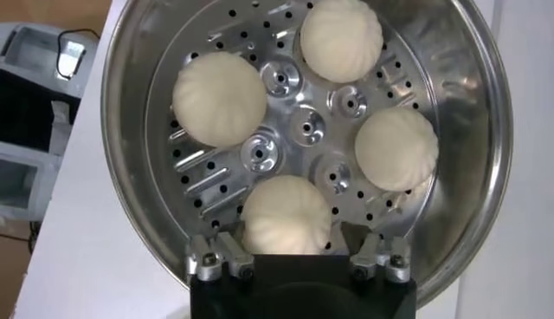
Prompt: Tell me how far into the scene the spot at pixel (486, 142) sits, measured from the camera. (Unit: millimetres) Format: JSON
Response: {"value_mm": 224}

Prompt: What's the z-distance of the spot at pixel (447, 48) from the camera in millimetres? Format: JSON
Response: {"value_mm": 248}

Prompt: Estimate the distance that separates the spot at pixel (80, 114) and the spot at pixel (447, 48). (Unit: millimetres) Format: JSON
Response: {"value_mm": 430}

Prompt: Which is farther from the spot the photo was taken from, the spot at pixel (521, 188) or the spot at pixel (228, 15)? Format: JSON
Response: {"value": "spot at pixel (521, 188)"}

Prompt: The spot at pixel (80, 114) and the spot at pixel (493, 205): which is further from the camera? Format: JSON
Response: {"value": "spot at pixel (80, 114)"}

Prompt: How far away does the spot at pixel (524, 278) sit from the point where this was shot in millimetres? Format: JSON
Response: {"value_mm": 363}

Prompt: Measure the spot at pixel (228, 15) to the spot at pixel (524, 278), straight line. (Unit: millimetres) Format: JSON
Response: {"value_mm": 472}

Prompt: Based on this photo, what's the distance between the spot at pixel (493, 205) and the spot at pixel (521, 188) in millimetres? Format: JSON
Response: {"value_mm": 256}

